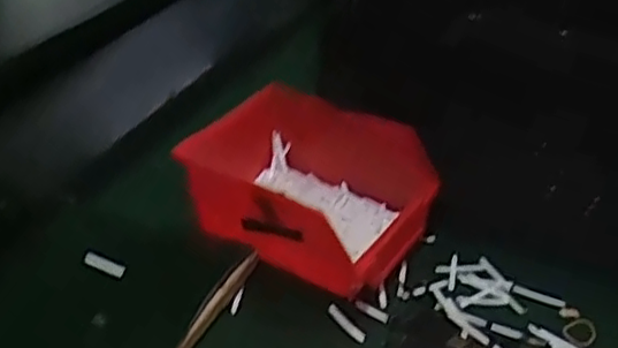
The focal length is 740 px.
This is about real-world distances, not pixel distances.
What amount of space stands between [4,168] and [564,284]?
1.431ft

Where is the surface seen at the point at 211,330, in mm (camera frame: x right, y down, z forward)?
(-58, 92, 449)

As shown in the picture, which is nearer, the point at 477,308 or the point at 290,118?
the point at 477,308

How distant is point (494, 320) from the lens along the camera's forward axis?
442mm

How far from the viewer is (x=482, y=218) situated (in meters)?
0.495

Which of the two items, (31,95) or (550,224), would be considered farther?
(31,95)

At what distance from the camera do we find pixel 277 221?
0.457 m

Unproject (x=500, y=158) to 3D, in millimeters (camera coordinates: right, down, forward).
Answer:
(121, -10, 465)

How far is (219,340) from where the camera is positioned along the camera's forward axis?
1.472ft

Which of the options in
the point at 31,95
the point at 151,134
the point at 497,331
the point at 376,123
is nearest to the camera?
the point at 497,331

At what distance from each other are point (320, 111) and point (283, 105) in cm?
3.0

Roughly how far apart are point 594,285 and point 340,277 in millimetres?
171

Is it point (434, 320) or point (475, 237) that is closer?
point (434, 320)

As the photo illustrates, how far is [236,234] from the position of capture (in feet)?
1.600

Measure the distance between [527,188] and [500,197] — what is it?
0.78 inches

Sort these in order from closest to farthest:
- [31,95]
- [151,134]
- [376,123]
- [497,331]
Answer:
[497,331] < [376,123] < [151,134] < [31,95]

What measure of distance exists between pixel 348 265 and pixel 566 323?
136 millimetres

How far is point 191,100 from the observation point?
2.814 ft

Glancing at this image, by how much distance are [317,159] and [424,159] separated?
87 millimetres

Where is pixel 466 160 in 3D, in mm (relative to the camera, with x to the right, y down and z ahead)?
(102, -9, 478)

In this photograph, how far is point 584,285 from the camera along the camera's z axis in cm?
47.9

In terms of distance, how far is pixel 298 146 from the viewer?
549 millimetres

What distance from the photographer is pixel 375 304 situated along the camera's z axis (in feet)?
1.500
